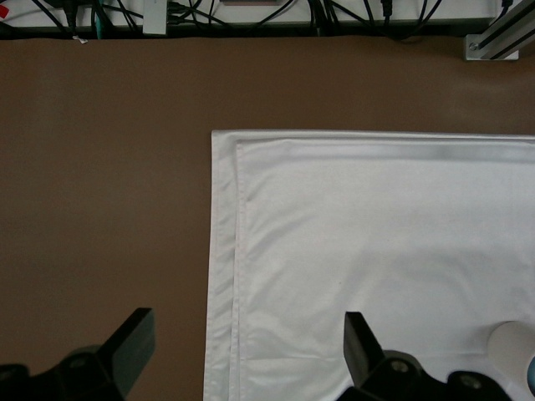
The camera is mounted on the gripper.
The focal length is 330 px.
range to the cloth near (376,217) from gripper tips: 39.9 centimetres
